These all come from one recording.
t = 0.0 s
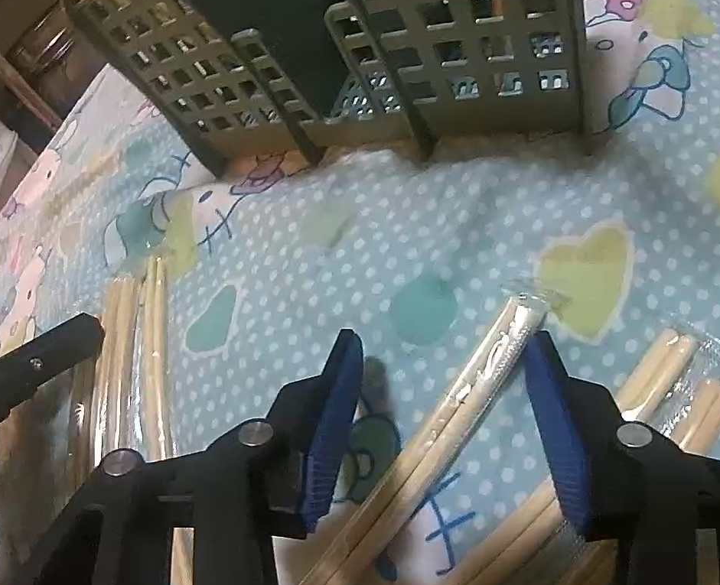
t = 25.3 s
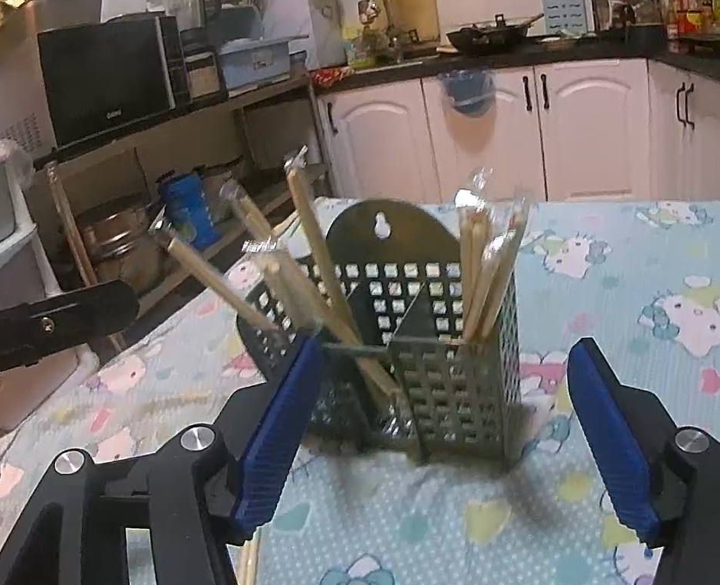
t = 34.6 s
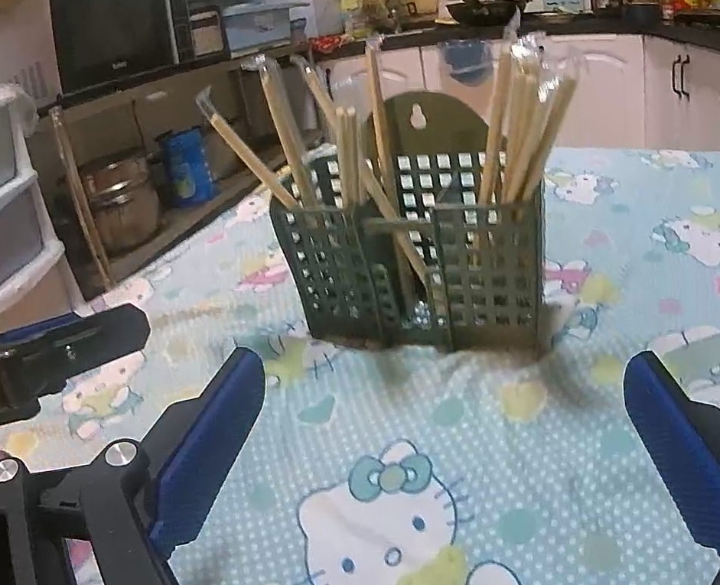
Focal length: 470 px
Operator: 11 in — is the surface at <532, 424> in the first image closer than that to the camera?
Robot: yes
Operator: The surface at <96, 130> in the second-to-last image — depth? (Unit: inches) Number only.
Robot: 35.3
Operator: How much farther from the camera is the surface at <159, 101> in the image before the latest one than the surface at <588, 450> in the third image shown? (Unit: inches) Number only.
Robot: 33.3
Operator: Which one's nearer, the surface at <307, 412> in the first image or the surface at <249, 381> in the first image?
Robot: surface at <307, 412> in the first image
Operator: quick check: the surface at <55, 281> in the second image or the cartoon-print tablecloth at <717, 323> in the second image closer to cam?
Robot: cartoon-print tablecloth at <717, 323> in the second image
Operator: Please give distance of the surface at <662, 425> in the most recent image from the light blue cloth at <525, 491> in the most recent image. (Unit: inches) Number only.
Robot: 5.6
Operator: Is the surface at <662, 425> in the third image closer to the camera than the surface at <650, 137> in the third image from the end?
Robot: yes
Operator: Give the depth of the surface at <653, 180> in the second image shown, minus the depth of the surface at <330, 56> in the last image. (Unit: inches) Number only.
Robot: -11.0
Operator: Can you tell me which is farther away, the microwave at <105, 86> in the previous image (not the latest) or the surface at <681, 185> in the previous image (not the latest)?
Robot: surface at <681, 185> in the previous image (not the latest)
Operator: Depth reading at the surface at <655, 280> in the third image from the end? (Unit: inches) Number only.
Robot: 4.3
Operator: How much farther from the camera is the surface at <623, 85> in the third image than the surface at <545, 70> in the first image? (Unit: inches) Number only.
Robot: 48.0
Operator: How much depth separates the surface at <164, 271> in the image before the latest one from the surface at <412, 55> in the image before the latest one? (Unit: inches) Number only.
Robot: 32.2
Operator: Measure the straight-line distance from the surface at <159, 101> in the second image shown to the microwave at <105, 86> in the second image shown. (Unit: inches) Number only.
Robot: 7.3
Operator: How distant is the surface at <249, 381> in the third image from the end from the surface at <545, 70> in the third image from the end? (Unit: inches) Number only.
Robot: 5.3
